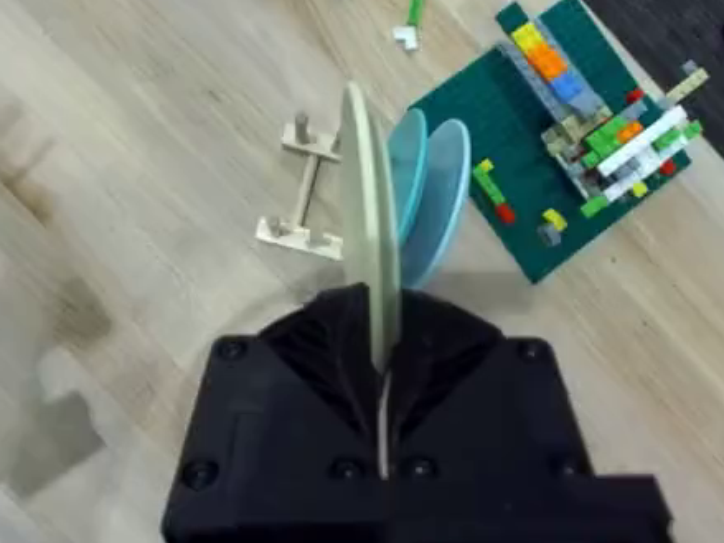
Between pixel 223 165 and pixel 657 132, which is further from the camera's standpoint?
pixel 223 165

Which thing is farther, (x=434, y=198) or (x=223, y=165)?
(x=223, y=165)

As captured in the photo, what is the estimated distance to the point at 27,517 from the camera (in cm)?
40.8

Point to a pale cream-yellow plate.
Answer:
(370, 203)

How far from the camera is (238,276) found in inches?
16.75

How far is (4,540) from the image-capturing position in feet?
1.33

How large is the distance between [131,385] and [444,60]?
32.2 cm

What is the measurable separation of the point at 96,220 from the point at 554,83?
318 mm

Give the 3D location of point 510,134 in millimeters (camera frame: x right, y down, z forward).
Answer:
(110, -102, 444)

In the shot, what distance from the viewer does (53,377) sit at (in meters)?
0.41

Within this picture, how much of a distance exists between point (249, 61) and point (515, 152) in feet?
0.67

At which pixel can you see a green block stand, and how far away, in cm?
[578,129], 38.2 cm

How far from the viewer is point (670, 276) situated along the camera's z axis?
0.46 metres

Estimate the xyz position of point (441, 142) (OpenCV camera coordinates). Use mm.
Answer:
(49, -80, 373)

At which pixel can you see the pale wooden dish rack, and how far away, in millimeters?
(307, 190), 424 millimeters

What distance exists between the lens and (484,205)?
442 millimetres

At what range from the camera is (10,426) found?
0.41m

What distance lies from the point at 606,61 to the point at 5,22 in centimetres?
43.2

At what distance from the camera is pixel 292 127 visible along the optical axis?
1.389ft

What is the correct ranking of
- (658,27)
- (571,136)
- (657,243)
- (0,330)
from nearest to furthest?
(571,136)
(0,330)
(657,243)
(658,27)
